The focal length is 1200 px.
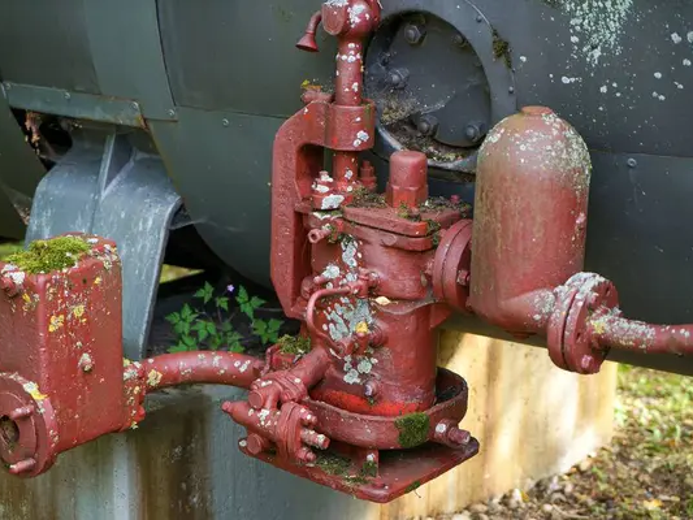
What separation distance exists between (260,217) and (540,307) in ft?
3.45

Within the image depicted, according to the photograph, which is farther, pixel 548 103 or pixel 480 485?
pixel 480 485

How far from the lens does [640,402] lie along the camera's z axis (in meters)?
4.97

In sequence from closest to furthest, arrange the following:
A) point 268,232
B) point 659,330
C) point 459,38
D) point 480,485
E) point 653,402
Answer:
point 659,330 → point 459,38 → point 268,232 → point 480,485 → point 653,402

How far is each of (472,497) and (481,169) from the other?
2.04 m

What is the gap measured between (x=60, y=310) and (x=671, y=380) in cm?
339

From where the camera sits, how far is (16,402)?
8.08ft

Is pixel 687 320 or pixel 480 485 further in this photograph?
pixel 480 485

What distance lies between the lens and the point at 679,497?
412 centimetres

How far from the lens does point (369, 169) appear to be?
270cm

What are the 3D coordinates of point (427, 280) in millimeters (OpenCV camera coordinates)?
(171, 43, 2551)

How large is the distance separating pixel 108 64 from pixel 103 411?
102 centimetres

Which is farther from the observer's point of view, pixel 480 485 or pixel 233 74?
pixel 480 485

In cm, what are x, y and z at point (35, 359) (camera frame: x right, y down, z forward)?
(-62, 20, 242)

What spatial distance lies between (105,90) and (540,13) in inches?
50.8

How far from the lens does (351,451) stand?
106 inches

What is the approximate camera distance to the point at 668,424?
4.72 metres

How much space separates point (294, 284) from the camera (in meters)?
2.79

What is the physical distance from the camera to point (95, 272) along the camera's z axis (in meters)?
2.47

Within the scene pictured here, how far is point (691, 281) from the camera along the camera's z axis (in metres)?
2.44

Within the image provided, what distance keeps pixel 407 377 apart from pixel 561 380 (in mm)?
1789

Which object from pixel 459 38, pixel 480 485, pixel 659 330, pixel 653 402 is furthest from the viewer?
pixel 653 402

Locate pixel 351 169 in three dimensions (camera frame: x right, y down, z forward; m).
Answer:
(0.01, -0.20, 2.66)
